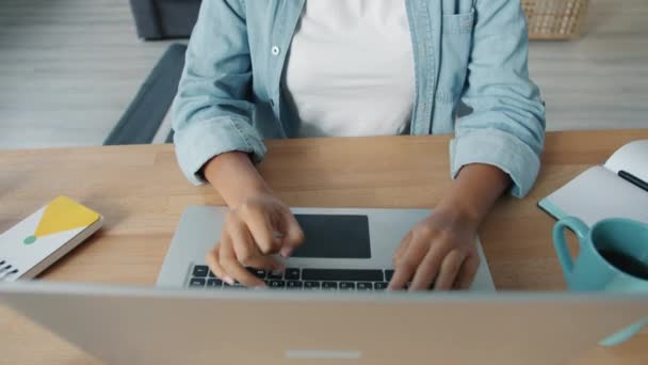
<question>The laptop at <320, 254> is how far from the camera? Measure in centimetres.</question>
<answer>Approx. 65.9 cm</answer>
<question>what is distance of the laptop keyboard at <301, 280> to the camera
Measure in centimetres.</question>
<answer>Approx. 63.0 cm</answer>
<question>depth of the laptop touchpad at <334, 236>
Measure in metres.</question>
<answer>Approx. 0.682 m</answer>
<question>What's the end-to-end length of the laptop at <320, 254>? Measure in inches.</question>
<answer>Approx. 13.9 in</answer>
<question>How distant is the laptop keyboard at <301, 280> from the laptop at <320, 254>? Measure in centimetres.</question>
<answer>Approx. 4.2 cm</answer>
